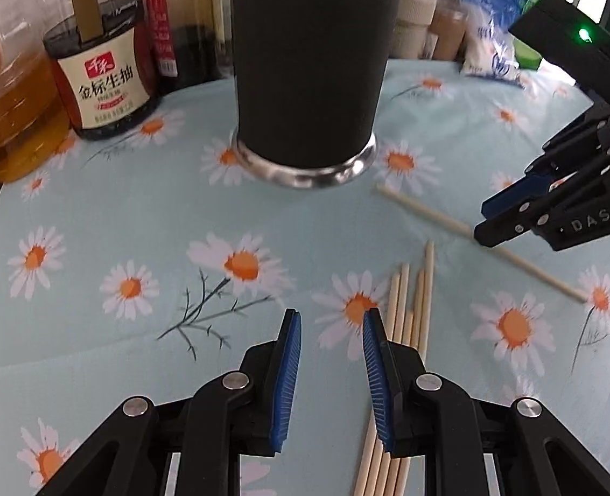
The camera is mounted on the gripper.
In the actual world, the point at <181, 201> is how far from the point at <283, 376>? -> Around 17.7 centimeters.
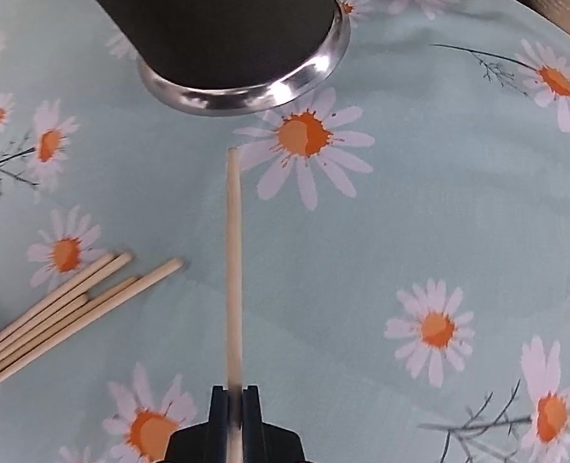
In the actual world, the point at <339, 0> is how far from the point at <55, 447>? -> Around 29.7 centimeters.
